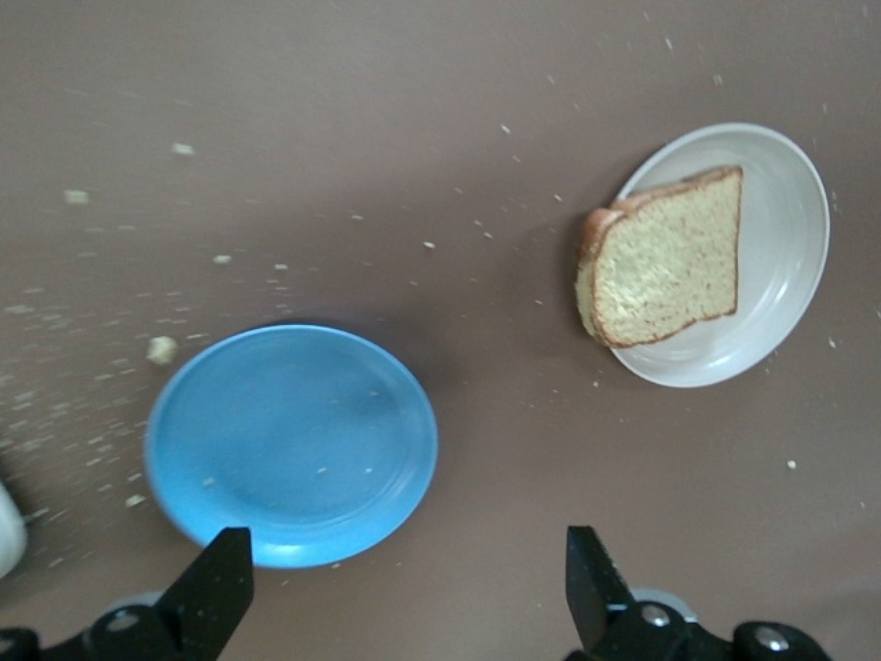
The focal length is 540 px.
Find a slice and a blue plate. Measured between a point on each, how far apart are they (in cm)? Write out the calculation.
Slice: at (658, 251), depth ≈ 36.5 cm
Blue plate: at (295, 433), depth ≈ 39.4 cm
Offset in the image plane ≈ 28.9 cm
Depth offset = 39.4 - 36.5 = 2.9 cm
Straight-line distance = √(offset in the image plane² + depth offset²) = √(28.9² + 2.9²) = 29.0 cm
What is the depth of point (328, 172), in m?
0.34
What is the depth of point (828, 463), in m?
0.53
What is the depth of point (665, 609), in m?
0.10
